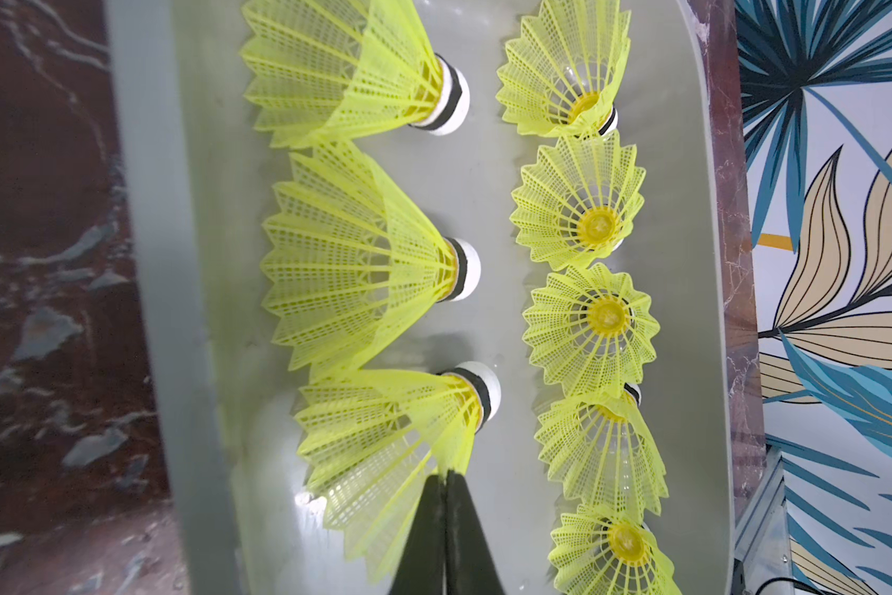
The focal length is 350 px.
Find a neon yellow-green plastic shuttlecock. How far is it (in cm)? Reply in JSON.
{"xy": [579, 200], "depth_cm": 19.2}
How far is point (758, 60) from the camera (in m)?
0.459
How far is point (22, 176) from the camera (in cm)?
9.2
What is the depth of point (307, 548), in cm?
12.7
